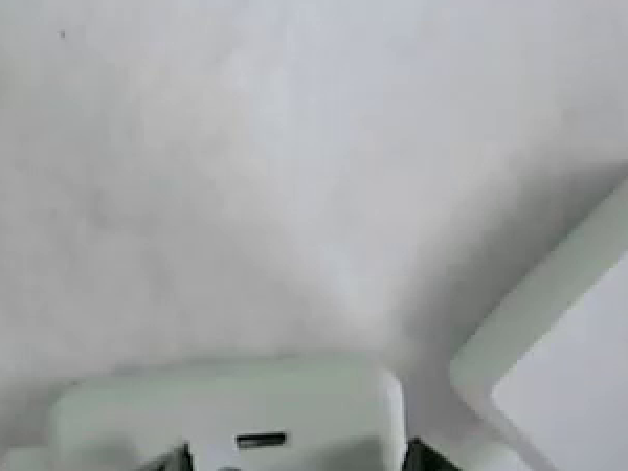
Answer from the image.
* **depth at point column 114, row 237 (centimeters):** 13.6
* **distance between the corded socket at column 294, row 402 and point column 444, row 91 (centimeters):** 5.1
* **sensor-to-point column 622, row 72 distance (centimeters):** 14.5
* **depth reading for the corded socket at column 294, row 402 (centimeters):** 12.4
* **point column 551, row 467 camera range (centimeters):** 12.9
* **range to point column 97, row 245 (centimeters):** 13.6
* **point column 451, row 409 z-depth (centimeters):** 14.4
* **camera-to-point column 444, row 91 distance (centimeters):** 14.2
